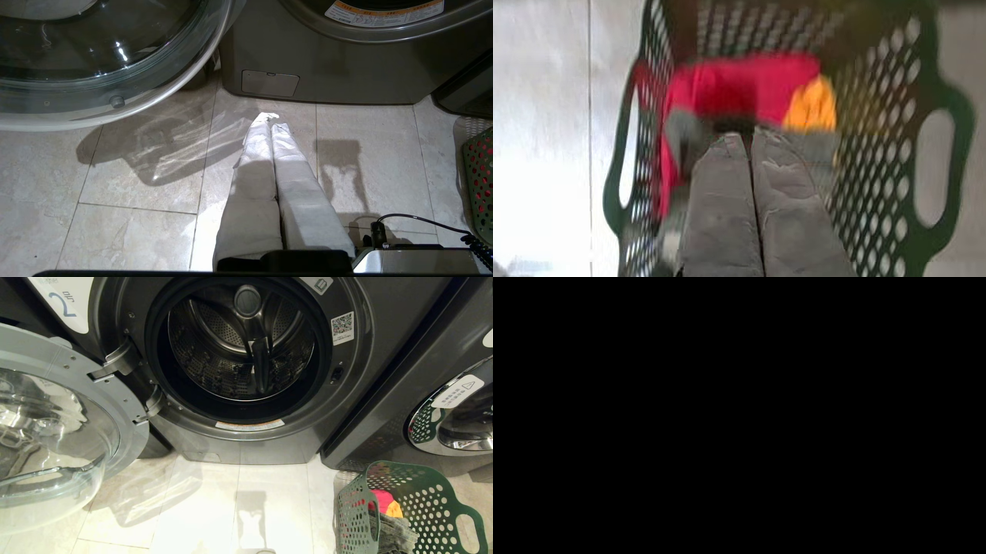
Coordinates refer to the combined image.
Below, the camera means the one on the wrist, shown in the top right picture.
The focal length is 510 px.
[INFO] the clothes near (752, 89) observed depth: 649 mm
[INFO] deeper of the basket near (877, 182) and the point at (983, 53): The point at (983, 53)
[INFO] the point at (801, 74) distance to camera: 662 mm
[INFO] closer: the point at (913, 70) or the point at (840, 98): The point at (913, 70)
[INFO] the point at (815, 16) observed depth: 576 mm
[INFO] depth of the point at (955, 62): 820 mm
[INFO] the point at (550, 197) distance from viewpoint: 725 mm
